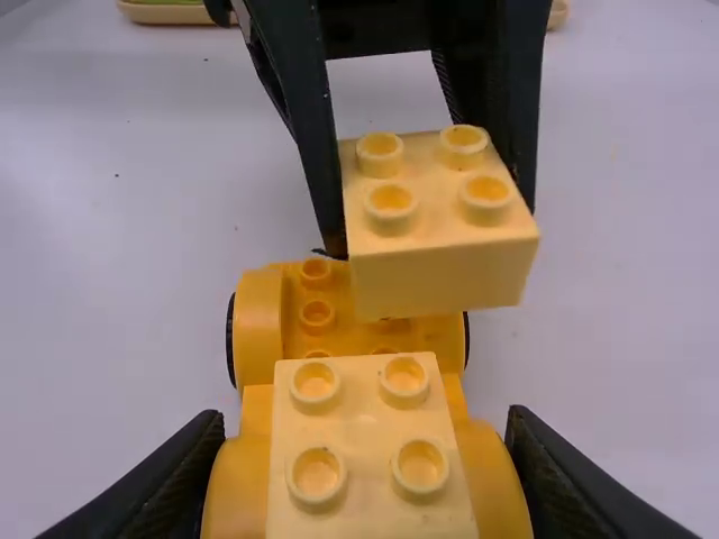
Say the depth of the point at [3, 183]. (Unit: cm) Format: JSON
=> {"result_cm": 19.0}
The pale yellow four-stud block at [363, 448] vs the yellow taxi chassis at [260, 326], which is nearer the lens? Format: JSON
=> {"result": "pale yellow four-stud block"}
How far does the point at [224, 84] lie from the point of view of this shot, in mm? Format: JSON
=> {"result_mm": 266}
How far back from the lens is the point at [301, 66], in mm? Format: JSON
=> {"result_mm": 81}
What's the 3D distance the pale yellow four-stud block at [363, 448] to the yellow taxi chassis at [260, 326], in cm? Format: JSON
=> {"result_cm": 4.1}
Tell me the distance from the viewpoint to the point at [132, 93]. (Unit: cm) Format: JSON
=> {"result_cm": 25.6}
